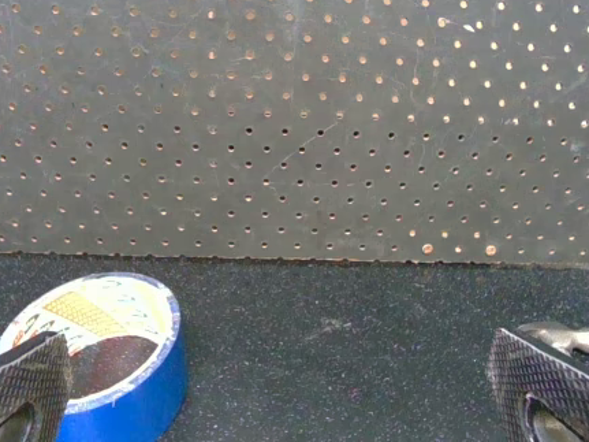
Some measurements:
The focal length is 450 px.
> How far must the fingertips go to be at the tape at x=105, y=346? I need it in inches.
8.7 in in a straight line.
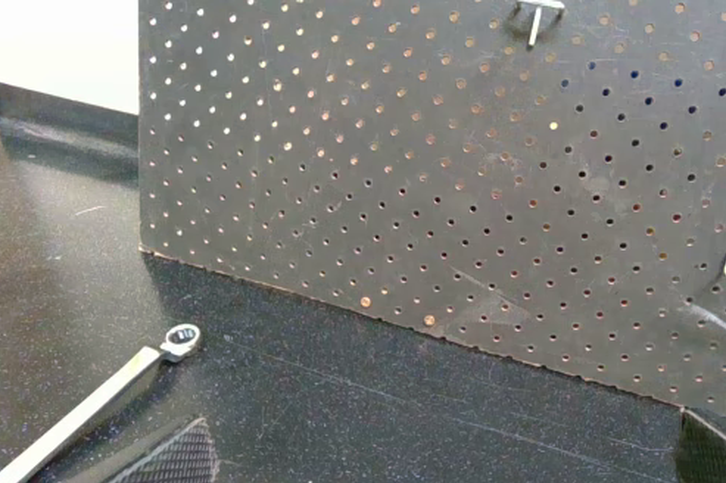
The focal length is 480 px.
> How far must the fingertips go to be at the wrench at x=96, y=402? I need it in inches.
9.8 in in a straight line.
